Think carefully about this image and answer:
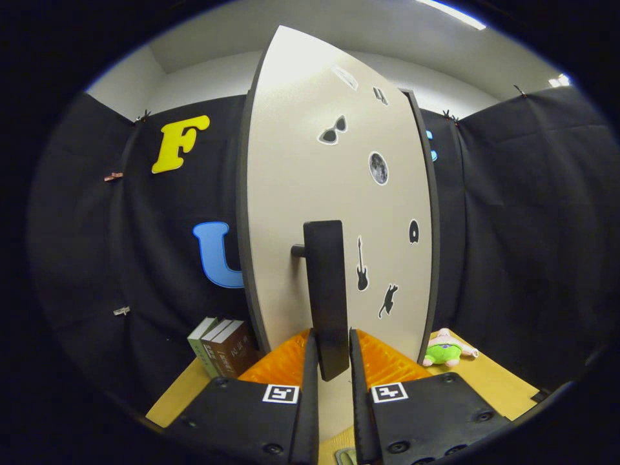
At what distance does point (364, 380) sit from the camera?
6.7 centimetres

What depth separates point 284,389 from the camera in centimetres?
5.9

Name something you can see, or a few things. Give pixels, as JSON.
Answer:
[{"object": "black bar handle", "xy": [325, 290]}, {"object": "wooden table", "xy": [498, 381]}, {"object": "pale cabinet door", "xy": [330, 194]}]

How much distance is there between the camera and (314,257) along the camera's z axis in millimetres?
112

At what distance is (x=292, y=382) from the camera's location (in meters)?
0.071

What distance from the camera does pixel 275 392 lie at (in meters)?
0.057

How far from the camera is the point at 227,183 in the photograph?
629 mm

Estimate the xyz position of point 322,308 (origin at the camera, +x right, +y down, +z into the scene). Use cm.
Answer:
(0.6, 4.9, 11.3)

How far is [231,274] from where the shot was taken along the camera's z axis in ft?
2.083

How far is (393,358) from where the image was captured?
0.082 meters
